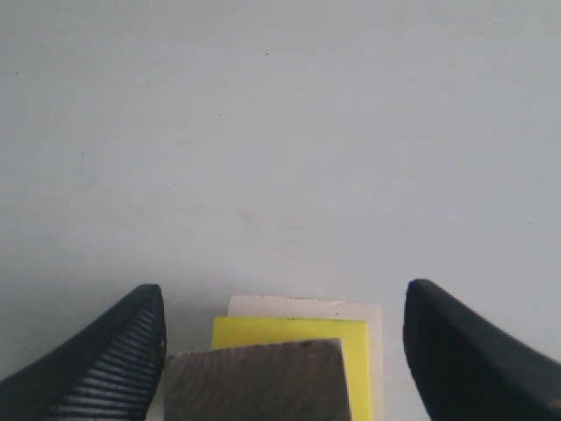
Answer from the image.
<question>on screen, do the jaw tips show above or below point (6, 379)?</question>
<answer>above</answer>
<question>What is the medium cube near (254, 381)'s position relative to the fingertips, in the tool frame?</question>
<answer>left: 0.3 inches, down: 0.5 inches and back: 0.5 inches</answer>
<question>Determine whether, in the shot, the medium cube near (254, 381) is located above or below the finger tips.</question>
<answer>below</answer>
